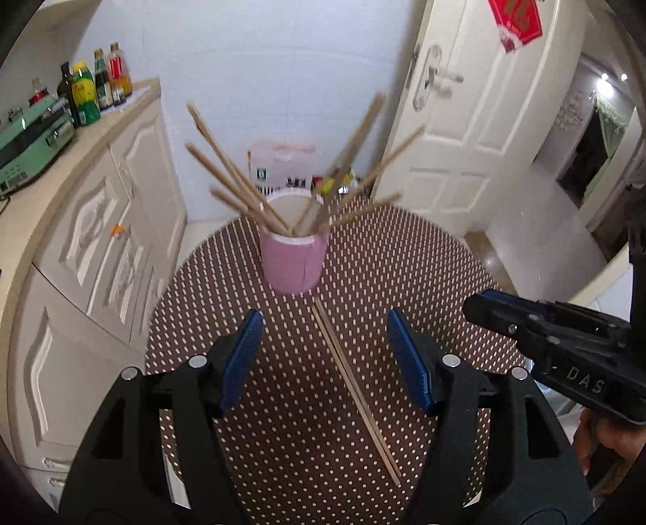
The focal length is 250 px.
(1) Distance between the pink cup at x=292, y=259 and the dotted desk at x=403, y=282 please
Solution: About 18.0cm
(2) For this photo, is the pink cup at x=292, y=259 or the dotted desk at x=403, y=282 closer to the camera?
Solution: The pink cup
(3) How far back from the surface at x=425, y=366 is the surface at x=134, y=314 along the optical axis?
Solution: About 53.8cm
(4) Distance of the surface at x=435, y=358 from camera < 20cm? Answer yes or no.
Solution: Yes
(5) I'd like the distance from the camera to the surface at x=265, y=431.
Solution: About 20.7cm
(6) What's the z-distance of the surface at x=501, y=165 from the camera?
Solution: About 101.4cm
